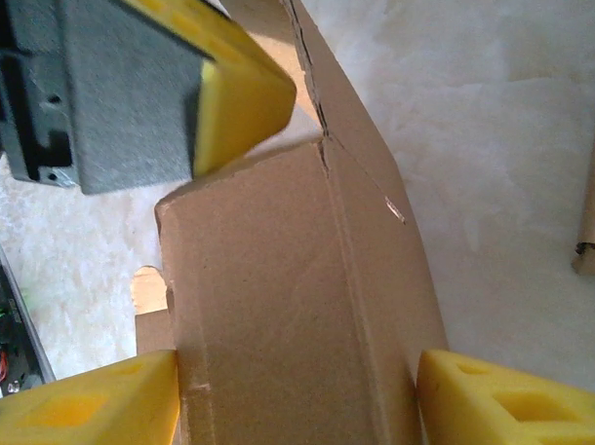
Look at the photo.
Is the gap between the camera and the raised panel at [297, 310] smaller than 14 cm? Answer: yes
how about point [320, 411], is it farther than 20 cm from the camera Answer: no
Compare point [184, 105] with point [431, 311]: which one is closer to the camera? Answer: point [184, 105]
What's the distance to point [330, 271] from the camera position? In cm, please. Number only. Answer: 7.6
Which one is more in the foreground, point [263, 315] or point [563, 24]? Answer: point [263, 315]
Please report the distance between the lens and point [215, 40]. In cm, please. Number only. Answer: 10.3
